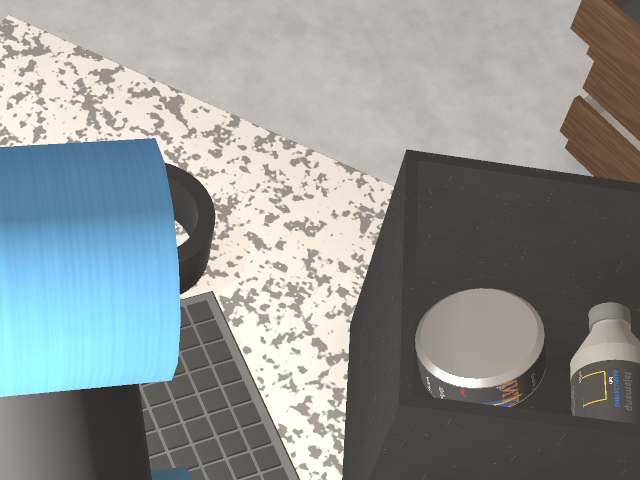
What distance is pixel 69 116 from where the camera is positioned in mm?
1305

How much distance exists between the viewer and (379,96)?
100.27 inches

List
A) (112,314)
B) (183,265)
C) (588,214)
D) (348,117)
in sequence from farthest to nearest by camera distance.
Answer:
(348,117) → (183,265) → (588,214) → (112,314)

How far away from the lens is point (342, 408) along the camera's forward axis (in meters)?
1.182

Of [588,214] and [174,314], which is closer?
[174,314]

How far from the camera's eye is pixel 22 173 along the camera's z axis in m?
0.588

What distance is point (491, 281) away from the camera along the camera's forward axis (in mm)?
1157

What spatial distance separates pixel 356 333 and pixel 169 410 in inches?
6.08

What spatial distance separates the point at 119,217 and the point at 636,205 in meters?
0.572

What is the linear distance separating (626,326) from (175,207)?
1.217 ft

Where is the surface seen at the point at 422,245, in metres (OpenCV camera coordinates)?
(0.074, 0.004, 1.125)

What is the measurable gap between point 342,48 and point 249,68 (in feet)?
0.553

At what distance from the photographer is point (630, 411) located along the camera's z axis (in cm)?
105.8

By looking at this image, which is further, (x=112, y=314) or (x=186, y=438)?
(x=186, y=438)

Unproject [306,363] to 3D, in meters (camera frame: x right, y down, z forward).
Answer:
(-0.010, 0.095, 1.200)

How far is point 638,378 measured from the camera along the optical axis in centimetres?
107.6

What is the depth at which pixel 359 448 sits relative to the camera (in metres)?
1.078

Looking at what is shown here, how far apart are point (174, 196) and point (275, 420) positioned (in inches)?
7.95

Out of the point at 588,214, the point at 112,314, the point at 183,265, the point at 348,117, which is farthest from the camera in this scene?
the point at 348,117

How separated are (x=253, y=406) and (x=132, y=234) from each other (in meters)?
0.581

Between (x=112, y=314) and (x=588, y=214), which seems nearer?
(x=112, y=314)

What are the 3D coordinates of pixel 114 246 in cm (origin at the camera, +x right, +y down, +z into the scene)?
(-7.7, 0.2, 58.2)

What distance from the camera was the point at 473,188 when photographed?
106.9 cm
